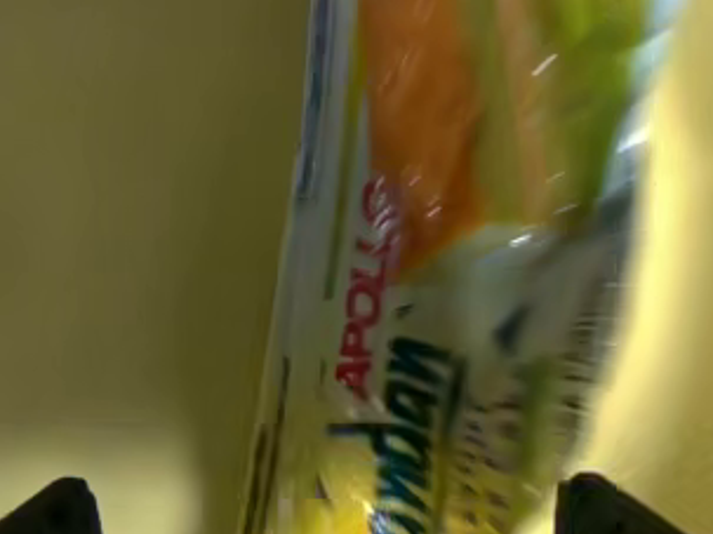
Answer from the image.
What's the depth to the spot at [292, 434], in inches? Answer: about 4.5 in
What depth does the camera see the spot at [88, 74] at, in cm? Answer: about 11.2 cm
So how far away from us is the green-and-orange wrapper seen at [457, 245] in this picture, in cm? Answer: about 11.6 cm
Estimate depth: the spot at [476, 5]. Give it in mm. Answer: about 110 mm
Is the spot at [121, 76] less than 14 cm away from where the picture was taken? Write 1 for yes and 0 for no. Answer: 1
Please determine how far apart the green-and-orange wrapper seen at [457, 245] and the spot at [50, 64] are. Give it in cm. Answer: about 6.6 cm
